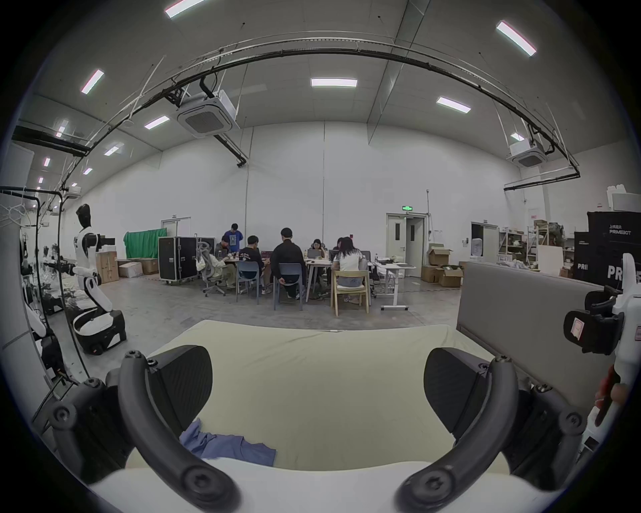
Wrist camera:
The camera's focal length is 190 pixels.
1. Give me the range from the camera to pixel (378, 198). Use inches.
around 229.1 in
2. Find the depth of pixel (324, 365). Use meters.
around 0.877 m
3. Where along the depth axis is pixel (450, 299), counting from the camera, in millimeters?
around 3501 mm
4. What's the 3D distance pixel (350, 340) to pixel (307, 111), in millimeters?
around 6671 mm
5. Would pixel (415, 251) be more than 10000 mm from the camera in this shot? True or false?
false
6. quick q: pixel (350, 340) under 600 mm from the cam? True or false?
false
